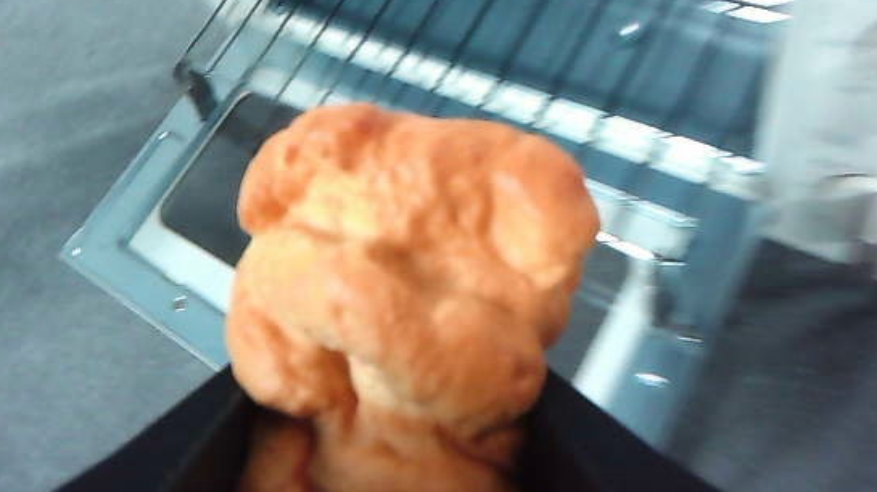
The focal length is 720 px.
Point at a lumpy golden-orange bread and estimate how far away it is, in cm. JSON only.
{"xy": [412, 259], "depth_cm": 9.2}
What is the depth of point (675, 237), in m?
0.300
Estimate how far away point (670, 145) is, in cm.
29.7
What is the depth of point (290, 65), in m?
0.422
